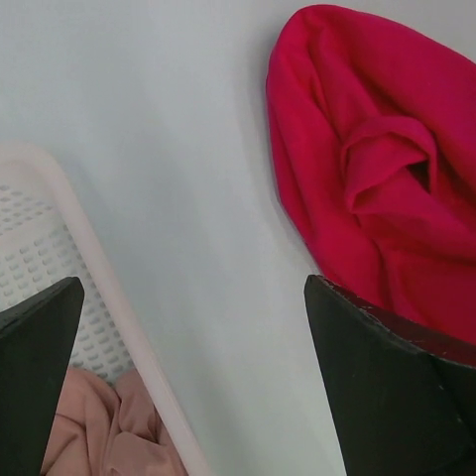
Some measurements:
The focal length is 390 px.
Report the distance the red t-shirt located at (382, 169) lies ahead of the fingertips along the gripper's heading. In metres, please. A rough figure will do. Just the number.
0.14
What is the distance that the fingertips are from the basket located at (79, 234), in metres? A rough figure will do. Just the number.
0.11
How far do the fingertips need to slide left or right to match up with the red t-shirt located at (382, 169), in metres? A rough figure will do. Just the number. Count left as positive.
-0.14
To grab the pink cloth located at (100, 426), do I steer left or right?
left
